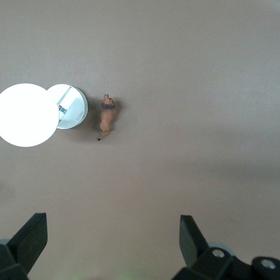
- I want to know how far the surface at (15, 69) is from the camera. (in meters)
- Roughly 0.602 m from the viewpoint.
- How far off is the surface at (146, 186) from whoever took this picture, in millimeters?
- Roughly 651 mm.
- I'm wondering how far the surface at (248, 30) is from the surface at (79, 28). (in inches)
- Close to 17.0 in.
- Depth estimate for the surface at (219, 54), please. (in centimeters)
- About 59.2 cm from the camera.
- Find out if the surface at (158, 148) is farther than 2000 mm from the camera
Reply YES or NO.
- NO
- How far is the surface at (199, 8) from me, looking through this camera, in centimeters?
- About 57.5 cm.
